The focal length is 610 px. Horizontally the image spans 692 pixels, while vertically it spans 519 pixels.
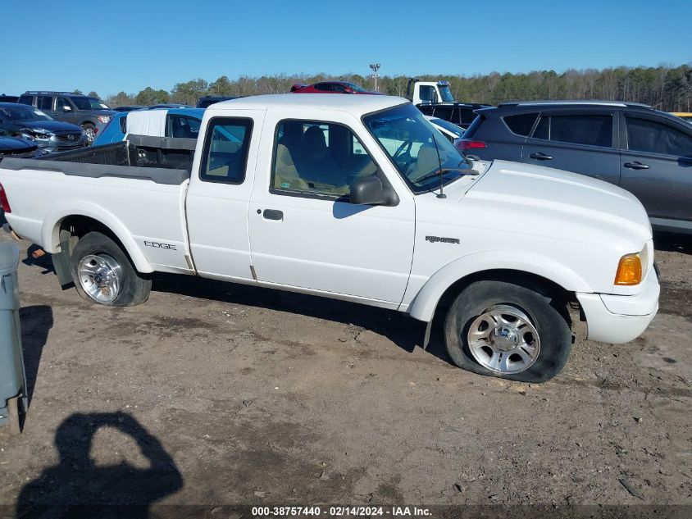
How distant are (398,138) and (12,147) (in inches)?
345

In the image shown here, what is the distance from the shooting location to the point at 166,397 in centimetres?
444

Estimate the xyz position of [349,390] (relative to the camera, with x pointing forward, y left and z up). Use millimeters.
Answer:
(4516, -27, -967)

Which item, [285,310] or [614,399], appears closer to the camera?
[614,399]

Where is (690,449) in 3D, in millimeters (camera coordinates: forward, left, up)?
(3724, -2096, -1157)

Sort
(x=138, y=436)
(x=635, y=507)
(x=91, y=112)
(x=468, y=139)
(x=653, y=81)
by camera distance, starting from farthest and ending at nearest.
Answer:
(x=653, y=81) → (x=91, y=112) → (x=468, y=139) → (x=138, y=436) → (x=635, y=507)

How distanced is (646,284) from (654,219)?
10.8 feet

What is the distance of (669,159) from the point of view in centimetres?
702

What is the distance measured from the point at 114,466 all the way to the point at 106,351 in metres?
1.67

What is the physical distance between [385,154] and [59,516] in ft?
10.1

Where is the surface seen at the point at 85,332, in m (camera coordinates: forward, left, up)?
(5.52, 2.35, -0.66)

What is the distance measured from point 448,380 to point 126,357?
8.63ft

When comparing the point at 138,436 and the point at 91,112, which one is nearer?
the point at 138,436

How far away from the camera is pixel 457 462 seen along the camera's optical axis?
3.68 meters

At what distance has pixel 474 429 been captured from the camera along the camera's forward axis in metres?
4.00

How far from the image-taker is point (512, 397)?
172 inches

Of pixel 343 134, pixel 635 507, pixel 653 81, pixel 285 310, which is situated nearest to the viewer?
pixel 635 507

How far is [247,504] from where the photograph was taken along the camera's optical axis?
3.35 meters

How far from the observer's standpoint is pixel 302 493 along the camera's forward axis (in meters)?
3.42

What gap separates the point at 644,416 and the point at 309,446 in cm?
224

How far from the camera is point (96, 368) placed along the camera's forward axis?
4858 mm

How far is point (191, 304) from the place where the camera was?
6183mm

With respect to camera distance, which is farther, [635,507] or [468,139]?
[468,139]
